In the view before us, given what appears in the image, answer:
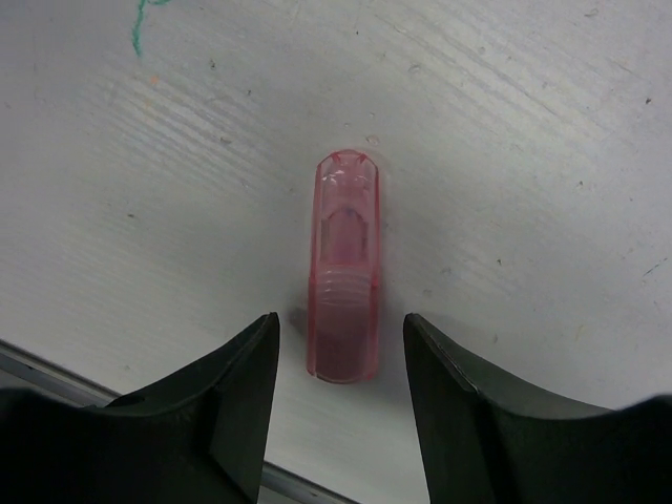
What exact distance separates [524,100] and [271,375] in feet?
0.383

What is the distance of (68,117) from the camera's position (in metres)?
0.140

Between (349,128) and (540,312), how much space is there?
97mm

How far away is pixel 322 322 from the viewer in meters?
0.147

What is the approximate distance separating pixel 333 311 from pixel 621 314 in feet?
0.350

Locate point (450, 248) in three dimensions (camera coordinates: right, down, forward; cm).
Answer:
(3.8, -0.4, 14.7)

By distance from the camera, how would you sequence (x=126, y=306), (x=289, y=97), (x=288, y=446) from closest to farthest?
(x=289, y=97) → (x=126, y=306) → (x=288, y=446)

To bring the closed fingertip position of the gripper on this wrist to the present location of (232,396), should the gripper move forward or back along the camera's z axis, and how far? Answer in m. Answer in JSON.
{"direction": "back", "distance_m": 0.065}

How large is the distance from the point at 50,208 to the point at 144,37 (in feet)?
0.239

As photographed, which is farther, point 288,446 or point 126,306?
point 288,446

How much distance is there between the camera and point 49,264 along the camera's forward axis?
16.1cm

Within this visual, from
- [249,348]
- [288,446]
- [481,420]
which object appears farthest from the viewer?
[288,446]

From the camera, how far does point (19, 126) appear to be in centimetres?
14.2

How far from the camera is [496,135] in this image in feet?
0.435

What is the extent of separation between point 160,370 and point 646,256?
194mm

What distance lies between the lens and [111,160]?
0.144 m

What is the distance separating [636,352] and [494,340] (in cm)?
5.5

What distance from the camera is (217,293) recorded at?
160 millimetres

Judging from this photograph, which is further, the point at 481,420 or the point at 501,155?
the point at 501,155

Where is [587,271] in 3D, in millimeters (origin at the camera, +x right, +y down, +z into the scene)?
(87, 5, 147)

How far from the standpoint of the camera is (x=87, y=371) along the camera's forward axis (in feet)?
0.585

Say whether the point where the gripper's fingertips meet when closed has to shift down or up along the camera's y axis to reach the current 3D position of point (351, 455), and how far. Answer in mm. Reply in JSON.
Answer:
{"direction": "down", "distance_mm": 71}

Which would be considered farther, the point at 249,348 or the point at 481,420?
the point at 249,348

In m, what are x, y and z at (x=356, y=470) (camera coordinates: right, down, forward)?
(0.006, 0.097, 0.188)

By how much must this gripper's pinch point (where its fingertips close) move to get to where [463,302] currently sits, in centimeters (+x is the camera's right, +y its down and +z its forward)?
(4.6, -0.1, 0.5)

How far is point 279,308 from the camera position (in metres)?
0.160

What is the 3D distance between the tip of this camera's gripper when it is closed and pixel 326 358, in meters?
0.019
